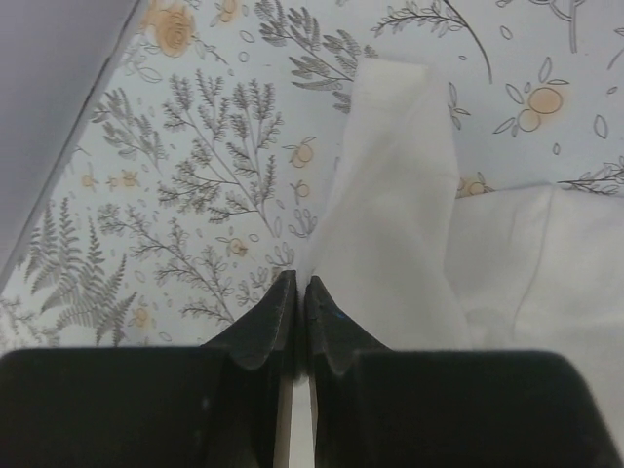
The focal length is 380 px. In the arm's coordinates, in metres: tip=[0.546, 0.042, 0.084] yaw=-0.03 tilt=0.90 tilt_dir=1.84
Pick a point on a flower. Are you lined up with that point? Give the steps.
Flower: pixel (174, 23)
Where the gripper would land if lowered vertically: (341, 267)
Gap right in the picture ≈ -0.110 m
Gap up in the picture ≈ 0.149 m
Picture right, in the arm's axes = (cos(yaw), sin(yaw)) = (cos(-0.03), sin(-0.03)) = (1.000, -0.030)
Picture up, in the arm's axes = (-sin(yaw), cos(yaw)) = (0.030, 1.000)
Move = gap right × picture right + gap up × picture up = -0.110 × (1.000, -0.030) + 0.149 × (0.030, 1.000) = (-0.106, 0.152) m
Goal = tip + move = (0.546, 0.042) + (-0.106, 0.152) = (0.440, 0.194) m
Distance to move = √((-0.106)² + 0.152²) = 0.185 m
Lined up (within 0.02 m)? 0.185 ≥ 0.02, so no
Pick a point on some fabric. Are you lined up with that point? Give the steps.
Fabric: pixel (514, 268)
Where the gripper would land if lowered vertically: (341, 267)
Gap right in the picture ≈ 0.081 m
Gap up in the picture ≈ 0.004 m
Picture right, in the arm's axes = (cos(yaw), sin(yaw)) = (cos(-0.03), sin(-0.03)) = (1.000, -0.030)
Picture up, in the arm's axes = (-sin(yaw), cos(yaw)) = (0.030, 1.000)
Move = gap right × picture right + gap up × picture up = 0.081 × (1.000, -0.030) + 0.004 × (0.030, 1.000) = (0.081, 0.002) m
Goal = tip + move = (0.546, 0.042) + (0.081, 0.002) = (0.627, 0.044) m
Distance to move = √(0.081² + 0.002²) = 0.081 m
Lined up (within 0.02 m)? 0.081 ≥ 0.02, so no
